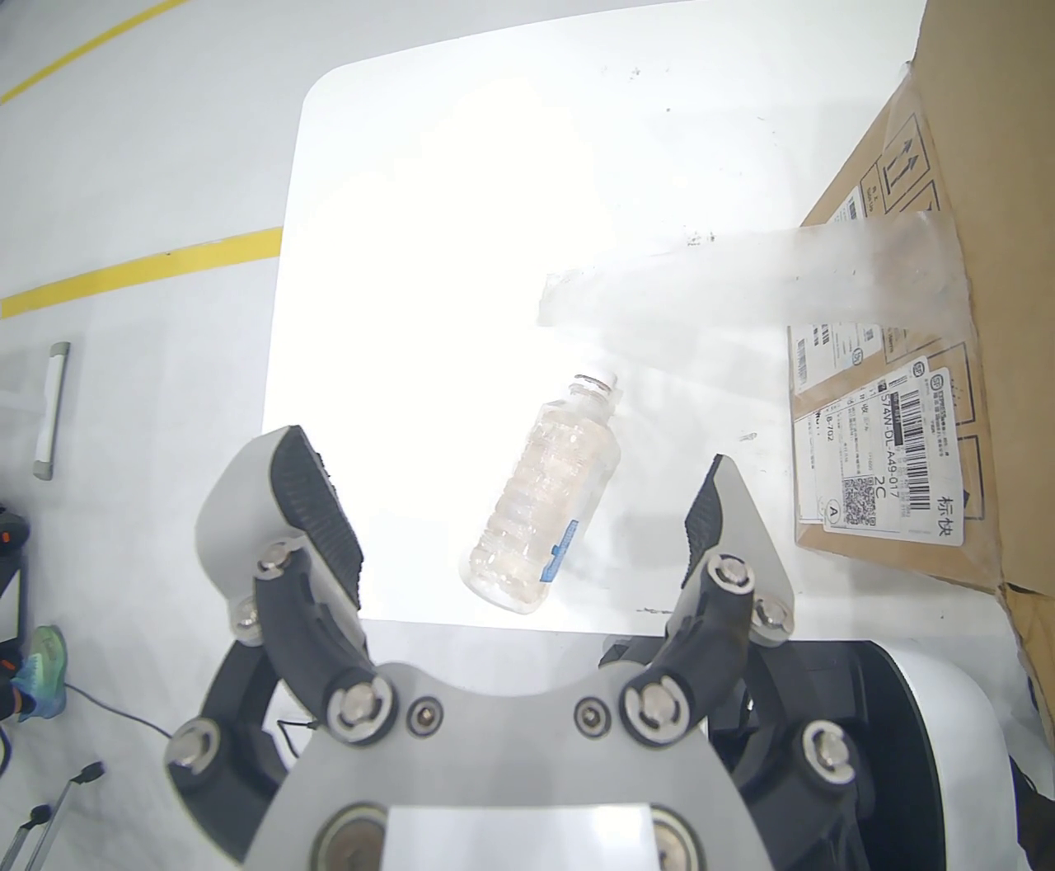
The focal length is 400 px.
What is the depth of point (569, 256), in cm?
34.5
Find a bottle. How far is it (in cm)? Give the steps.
Pixel: (542, 507)
Edge pixels: (497, 605), (609, 375)
Size in pixels = √((609 − 497)² + (605 − 375)²) = 256 px
Actual size ≈ 17.0 cm
Distance from the camera = focal length × actual size ÷ size in pixels = 400 × 17.0 ÷ 256 = 26.6 cm
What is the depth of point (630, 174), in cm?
34.5
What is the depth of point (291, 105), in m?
1.23
